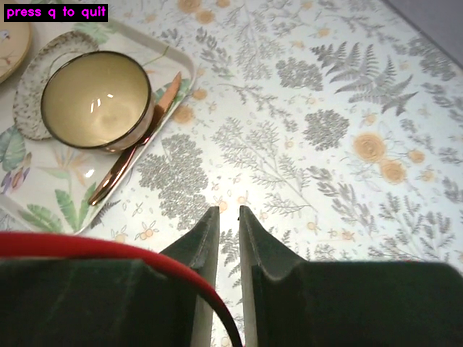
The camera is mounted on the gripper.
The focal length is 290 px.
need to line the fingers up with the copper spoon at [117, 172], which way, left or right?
left
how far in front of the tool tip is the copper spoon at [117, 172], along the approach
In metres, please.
roughly 0.157 meters
